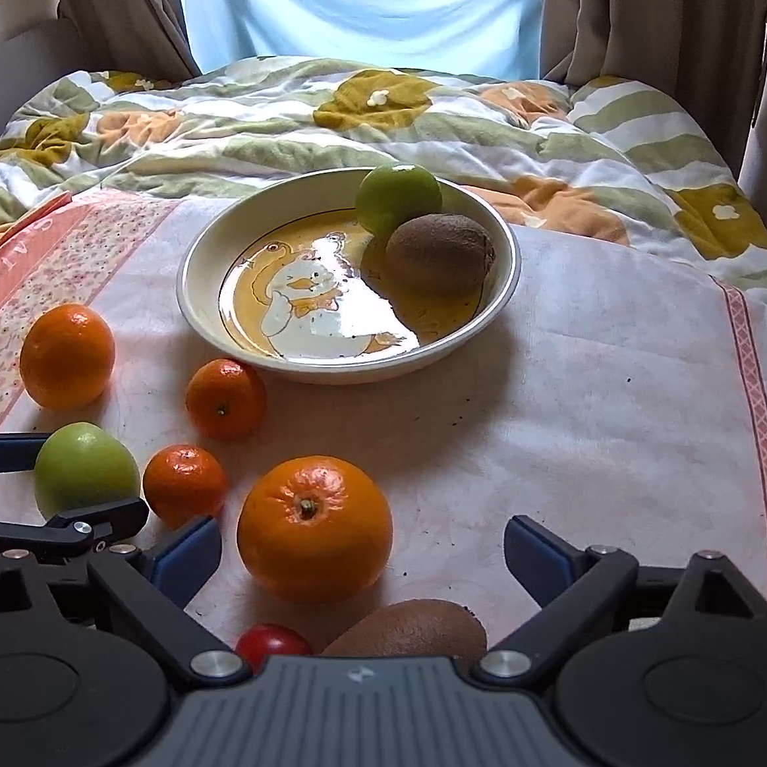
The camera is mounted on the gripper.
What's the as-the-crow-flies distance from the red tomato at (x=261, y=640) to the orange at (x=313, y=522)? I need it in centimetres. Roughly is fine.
roughly 5 centimetres

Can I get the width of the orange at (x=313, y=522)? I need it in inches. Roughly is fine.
roughly 2 inches

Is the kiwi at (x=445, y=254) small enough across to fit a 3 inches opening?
yes

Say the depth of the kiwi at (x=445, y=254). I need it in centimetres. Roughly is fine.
roughly 25 centimetres

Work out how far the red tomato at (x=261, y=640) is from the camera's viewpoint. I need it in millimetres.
roughly 160 millimetres

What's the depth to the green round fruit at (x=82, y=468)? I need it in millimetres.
roughly 186 millimetres

